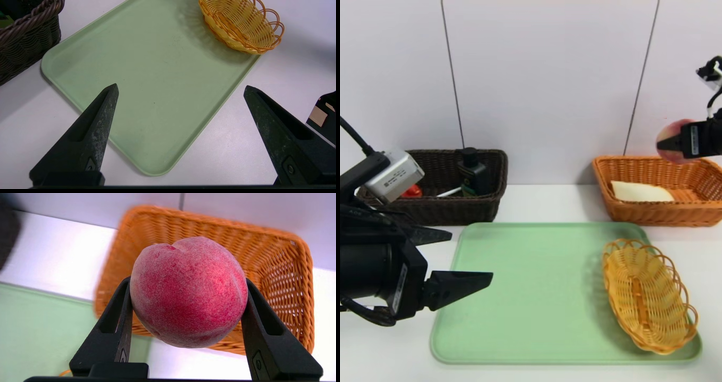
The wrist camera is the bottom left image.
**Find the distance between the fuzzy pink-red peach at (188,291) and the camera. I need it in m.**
0.076 m or so.

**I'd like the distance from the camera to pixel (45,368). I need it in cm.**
I'd say 27.7 cm.

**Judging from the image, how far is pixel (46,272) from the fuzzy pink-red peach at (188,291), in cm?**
Best guess: 35.6 cm.

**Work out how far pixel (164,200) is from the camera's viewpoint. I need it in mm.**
267 mm, roughly.

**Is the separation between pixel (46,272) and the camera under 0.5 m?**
Yes

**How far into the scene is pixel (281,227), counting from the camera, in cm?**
About 26.9 cm.

